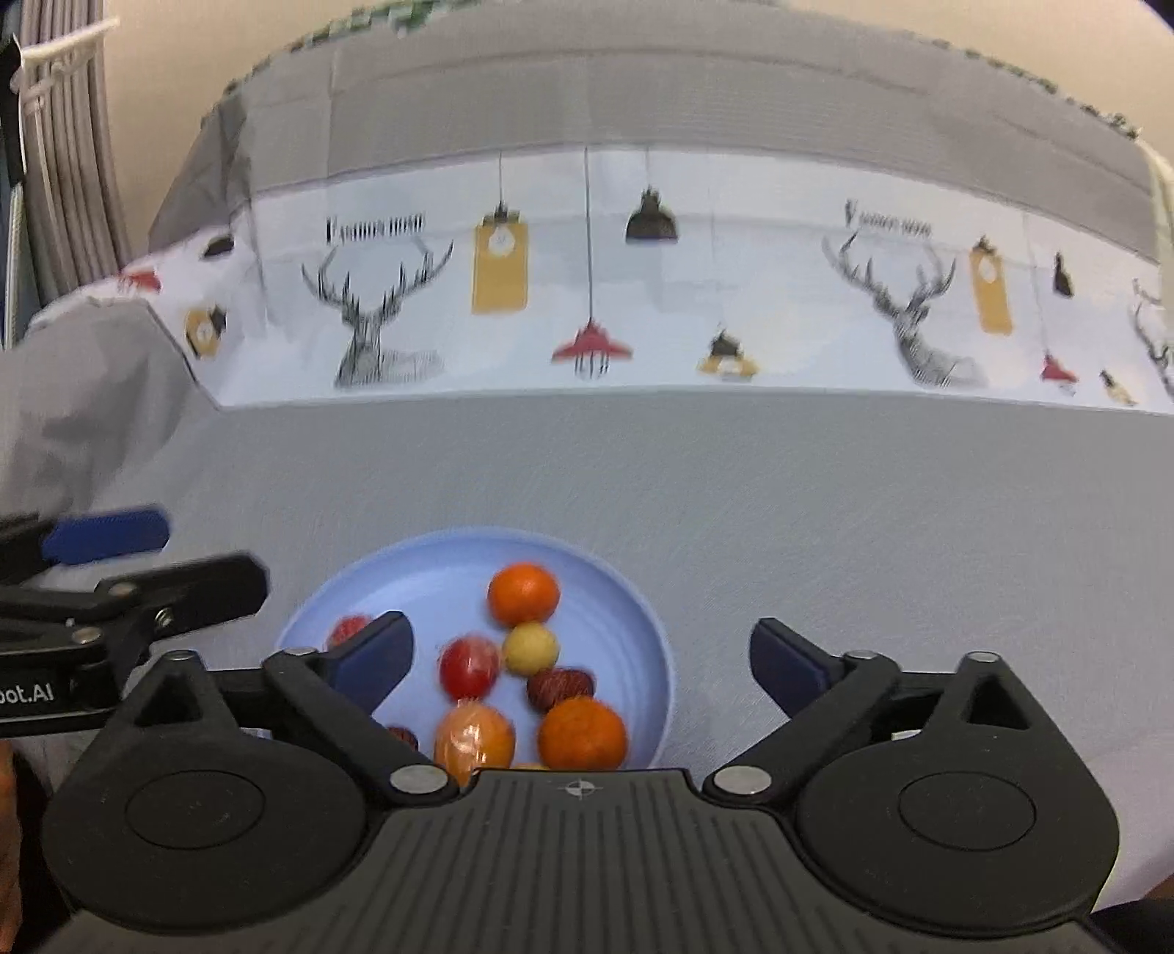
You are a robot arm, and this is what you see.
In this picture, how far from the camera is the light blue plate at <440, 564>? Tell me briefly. In this image, the depth of the light blue plate at <440, 564> is roughly 31.4cm.
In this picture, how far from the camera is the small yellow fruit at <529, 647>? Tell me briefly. In this image, the depth of the small yellow fruit at <529, 647> is roughly 25.6cm.
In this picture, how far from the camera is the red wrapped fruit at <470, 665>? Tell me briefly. In this image, the depth of the red wrapped fruit at <470, 665> is roughly 24.2cm.
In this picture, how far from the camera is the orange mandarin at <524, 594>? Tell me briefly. In this image, the depth of the orange mandarin at <524, 594> is roughly 27.5cm.
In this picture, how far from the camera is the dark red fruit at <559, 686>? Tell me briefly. In this image, the depth of the dark red fruit at <559, 686> is roughly 23.9cm.
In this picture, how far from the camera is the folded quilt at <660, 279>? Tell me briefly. In this image, the depth of the folded quilt at <660, 279> is roughly 56.1cm.
